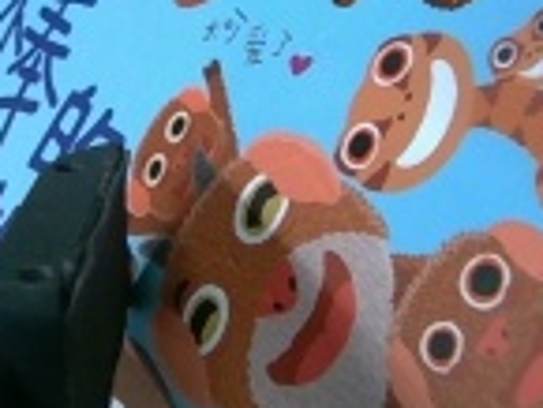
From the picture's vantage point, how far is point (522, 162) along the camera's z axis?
0.252 ft

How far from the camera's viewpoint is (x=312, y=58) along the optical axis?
100mm

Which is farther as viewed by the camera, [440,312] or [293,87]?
[293,87]

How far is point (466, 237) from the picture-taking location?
0.079 metres

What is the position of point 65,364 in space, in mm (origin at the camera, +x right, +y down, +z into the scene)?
(-19, 15, 75)

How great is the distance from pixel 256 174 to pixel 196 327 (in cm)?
2.0

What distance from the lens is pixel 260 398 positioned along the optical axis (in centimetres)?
9.0

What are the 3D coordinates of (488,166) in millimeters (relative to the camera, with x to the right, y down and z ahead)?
(21, -4, 79)

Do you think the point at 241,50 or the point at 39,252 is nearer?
the point at 39,252

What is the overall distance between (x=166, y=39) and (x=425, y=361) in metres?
0.080

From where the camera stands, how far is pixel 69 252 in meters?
0.079

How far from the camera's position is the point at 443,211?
8.1 centimetres

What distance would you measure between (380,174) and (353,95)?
0.011 metres

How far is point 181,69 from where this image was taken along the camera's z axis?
12.8 cm

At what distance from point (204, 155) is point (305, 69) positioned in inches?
0.85

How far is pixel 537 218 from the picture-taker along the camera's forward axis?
74 mm

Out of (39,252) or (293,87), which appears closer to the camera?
(39,252)

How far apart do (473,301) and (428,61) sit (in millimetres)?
26

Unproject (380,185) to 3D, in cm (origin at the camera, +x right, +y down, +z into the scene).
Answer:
(1.1, -0.2, 8.7)

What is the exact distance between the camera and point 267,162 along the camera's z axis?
0.324 feet
